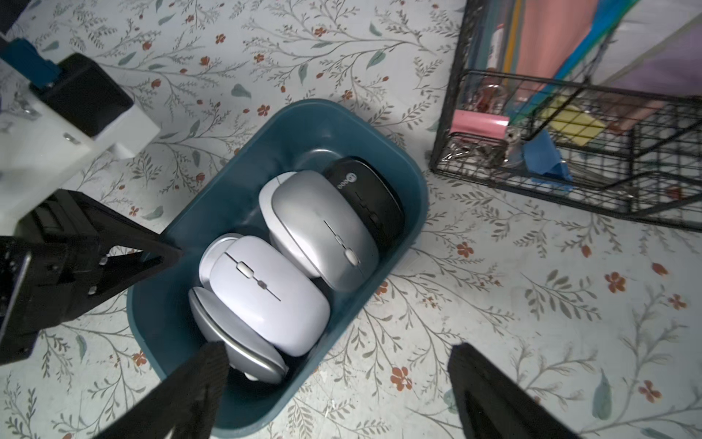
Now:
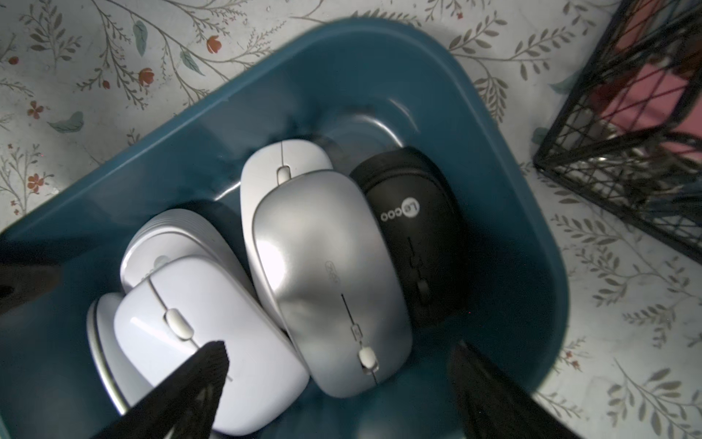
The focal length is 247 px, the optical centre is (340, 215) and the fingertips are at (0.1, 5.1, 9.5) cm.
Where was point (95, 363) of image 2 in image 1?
[198, 317]
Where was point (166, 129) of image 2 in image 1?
[213, 181]
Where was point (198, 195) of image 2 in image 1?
[235, 224]
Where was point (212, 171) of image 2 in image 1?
[240, 205]
